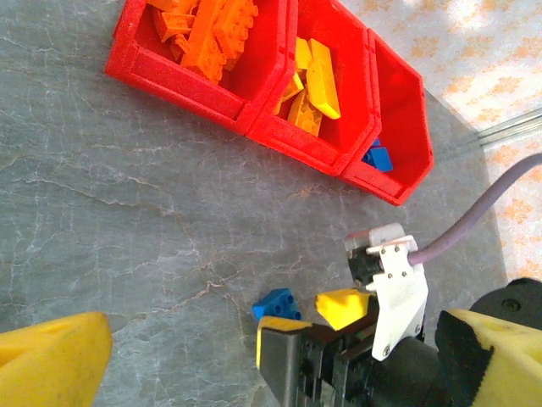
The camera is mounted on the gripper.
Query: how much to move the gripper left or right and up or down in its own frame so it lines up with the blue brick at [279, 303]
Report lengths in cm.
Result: 0.8 cm right, 12.9 cm down.
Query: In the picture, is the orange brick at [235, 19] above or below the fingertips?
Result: Above.
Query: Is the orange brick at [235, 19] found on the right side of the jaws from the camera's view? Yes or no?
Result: No.
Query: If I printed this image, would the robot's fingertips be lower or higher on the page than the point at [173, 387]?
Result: Higher.
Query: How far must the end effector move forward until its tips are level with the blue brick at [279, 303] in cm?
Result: 15.2 cm.
